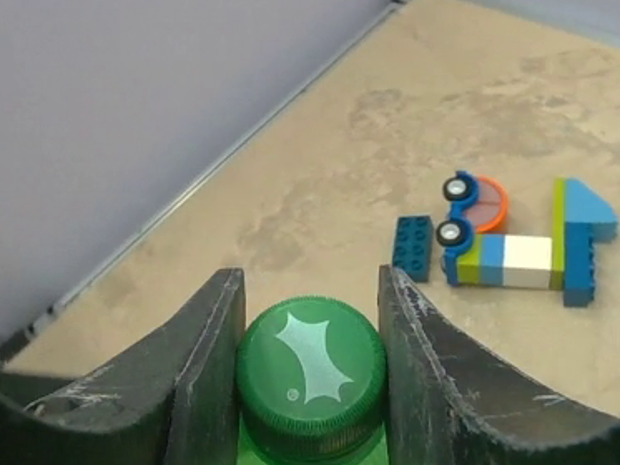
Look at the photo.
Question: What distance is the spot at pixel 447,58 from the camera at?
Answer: 76.3 centimeters

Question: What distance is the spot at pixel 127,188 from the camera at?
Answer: 79.1 centimeters

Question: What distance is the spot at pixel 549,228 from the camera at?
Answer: 58.6 centimeters

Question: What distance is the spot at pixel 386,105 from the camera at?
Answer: 75.5 centimeters

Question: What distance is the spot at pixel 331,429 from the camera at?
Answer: 12.4 centimeters

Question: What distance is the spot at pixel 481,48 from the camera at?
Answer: 75.4 centimeters

